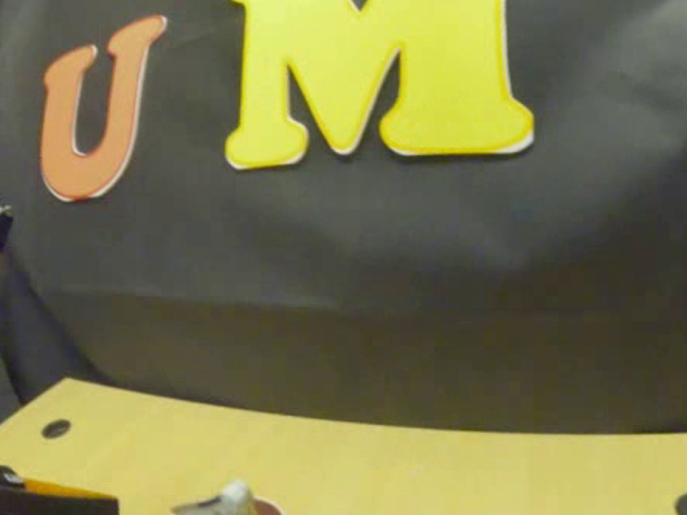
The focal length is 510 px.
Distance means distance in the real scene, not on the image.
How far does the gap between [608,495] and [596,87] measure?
0.437m

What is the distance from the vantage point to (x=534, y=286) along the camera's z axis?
44.9 centimetres

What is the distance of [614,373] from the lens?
1.432 ft

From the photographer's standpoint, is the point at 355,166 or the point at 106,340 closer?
the point at 355,166

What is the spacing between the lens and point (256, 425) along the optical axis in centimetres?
59.3

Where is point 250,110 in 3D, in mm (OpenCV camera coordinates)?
(-114, -184, 535)

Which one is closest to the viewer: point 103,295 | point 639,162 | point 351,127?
point 639,162

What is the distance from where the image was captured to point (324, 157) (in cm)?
51.0

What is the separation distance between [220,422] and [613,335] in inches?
19.42

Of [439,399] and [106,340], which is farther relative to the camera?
[106,340]

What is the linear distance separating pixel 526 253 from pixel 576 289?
62mm

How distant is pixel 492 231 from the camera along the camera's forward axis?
17.90 inches

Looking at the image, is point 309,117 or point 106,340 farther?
point 106,340

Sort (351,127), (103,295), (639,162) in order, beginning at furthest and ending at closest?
(103,295) > (351,127) > (639,162)

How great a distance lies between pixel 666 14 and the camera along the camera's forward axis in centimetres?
33.8

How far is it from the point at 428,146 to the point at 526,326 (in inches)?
8.79

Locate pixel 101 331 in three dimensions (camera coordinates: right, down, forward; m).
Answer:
(-0.387, 0.108, 0.707)

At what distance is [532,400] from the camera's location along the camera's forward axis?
1.576ft

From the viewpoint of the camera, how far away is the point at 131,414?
655mm

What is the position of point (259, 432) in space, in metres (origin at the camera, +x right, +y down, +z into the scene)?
(-0.114, 0.233, 0.577)

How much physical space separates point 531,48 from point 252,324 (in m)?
0.451

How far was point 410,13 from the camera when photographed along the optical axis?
1.454 ft

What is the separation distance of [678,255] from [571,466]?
0.267 meters
